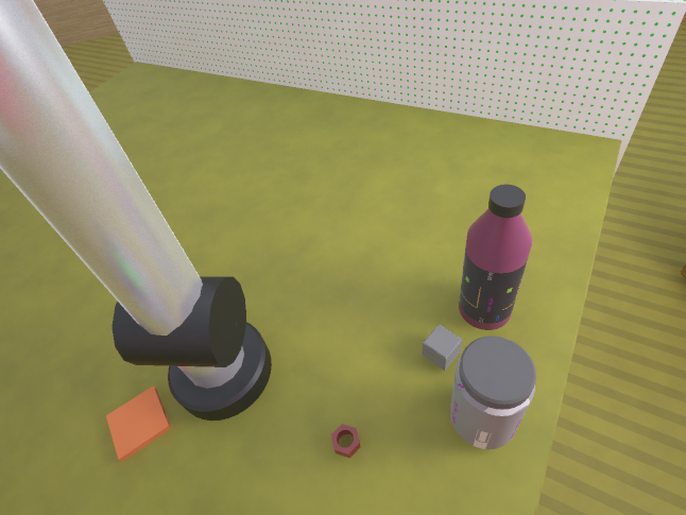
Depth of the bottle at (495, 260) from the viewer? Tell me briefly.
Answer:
Roughly 40.4 cm.
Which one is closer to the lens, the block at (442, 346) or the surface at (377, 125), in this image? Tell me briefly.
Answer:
The block at (442, 346), it seems.
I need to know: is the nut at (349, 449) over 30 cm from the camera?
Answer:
yes
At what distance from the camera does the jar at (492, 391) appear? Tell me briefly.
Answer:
About 34.1 cm.
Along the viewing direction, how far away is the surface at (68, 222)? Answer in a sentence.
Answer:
The surface at (68, 222) sits about 27.3 cm away.
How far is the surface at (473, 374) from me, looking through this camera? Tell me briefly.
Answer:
Roughly 35.2 cm.
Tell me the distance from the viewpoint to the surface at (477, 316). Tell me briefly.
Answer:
About 48.6 cm from the camera.
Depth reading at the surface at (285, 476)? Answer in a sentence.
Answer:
Its depth is about 43.1 cm.
